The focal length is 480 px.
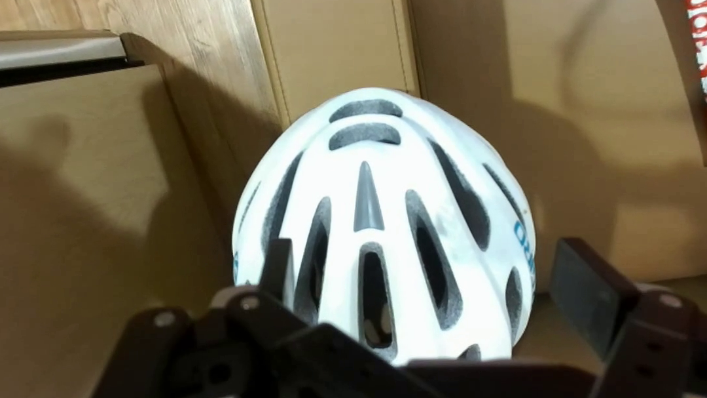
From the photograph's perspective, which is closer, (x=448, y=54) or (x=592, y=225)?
(x=448, y=54)

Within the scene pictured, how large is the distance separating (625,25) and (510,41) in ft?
0.374

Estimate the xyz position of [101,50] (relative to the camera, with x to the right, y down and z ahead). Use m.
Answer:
(-0.480, -0.283, 0.904)

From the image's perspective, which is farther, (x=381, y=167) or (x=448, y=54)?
(x=448, y=54)

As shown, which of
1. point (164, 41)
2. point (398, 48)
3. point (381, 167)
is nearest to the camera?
point (381, 167)

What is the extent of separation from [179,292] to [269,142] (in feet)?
1.246

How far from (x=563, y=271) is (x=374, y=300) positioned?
0.145 meters

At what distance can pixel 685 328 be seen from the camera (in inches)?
4.29

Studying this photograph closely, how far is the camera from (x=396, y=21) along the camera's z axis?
1.080 feet

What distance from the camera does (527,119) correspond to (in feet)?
1.845

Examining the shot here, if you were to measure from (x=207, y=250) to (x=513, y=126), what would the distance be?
78.1cm

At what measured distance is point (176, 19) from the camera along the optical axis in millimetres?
1018

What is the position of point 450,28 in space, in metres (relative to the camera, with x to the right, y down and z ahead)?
(0.106, -0.188, 0.540)

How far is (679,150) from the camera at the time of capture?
21.88 inches

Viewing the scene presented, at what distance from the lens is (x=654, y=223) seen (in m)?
0.601

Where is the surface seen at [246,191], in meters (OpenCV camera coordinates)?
(-0.072, -0.005, 0.318)

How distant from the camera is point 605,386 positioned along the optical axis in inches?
3.21

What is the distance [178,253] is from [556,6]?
0.805 metres

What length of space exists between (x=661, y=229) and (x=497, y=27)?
324mm

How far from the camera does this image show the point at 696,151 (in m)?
0.555

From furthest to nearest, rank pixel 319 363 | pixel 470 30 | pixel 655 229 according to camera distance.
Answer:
1. pixel 655 229
2. pixel 470 30
3. pixel 319 363

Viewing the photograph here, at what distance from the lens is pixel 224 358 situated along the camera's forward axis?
0.365 feet

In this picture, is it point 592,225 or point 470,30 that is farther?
point 592,225
